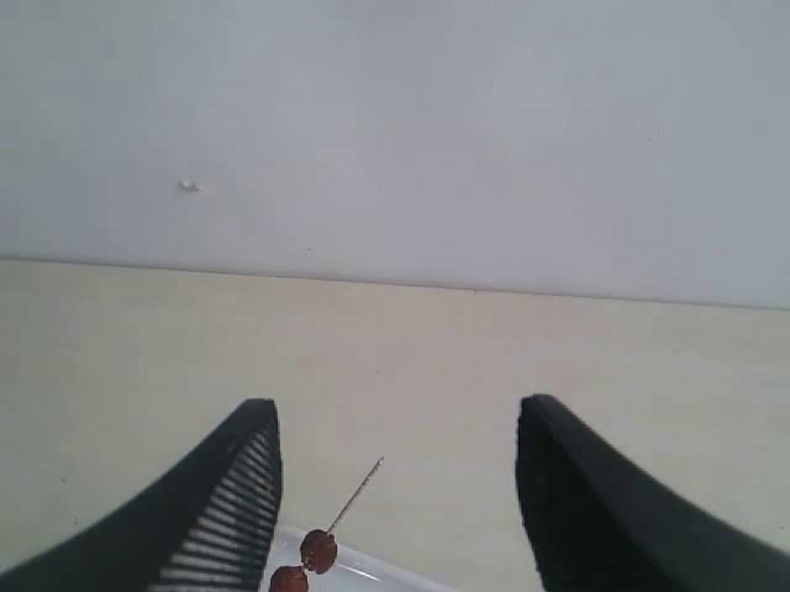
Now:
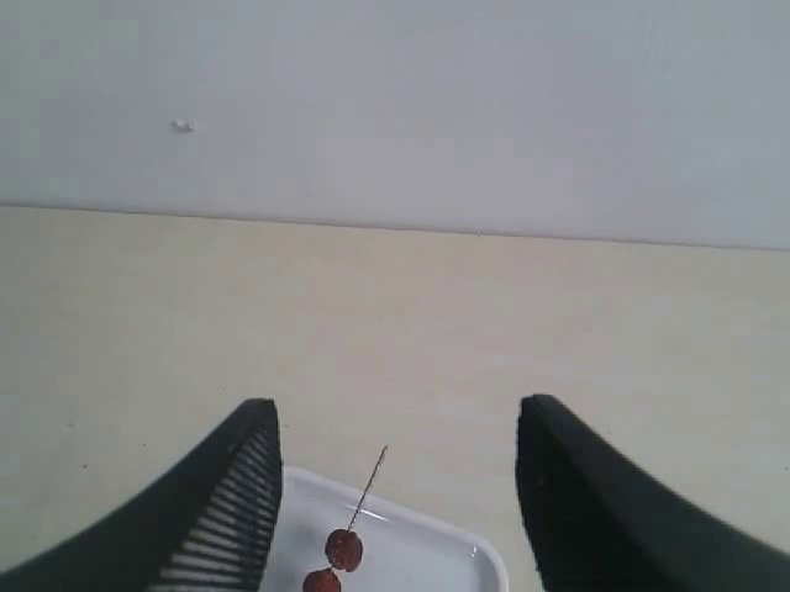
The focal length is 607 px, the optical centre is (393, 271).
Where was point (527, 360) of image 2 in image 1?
hidden
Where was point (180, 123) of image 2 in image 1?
[186, 184]
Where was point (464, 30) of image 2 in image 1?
[459, 100]
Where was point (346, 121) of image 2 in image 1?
[346, 182]
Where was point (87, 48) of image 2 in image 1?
[98, 113]
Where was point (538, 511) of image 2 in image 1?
on the gripper
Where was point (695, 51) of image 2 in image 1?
[679, 121]
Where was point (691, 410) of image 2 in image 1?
[690, 469]
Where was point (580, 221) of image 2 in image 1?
[575, 278]
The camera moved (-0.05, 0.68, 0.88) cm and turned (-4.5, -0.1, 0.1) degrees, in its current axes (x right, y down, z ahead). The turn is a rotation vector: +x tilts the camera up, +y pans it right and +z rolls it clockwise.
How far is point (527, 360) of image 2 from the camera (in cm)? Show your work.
Match in image 1: hidden, so can't triangulate
Depth by eye ≈ 47.3 cm
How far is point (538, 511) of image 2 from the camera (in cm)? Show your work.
Match in image 1: it moves with the camera, so can't triangulate
Depth by eye ≈ 10.5 cm
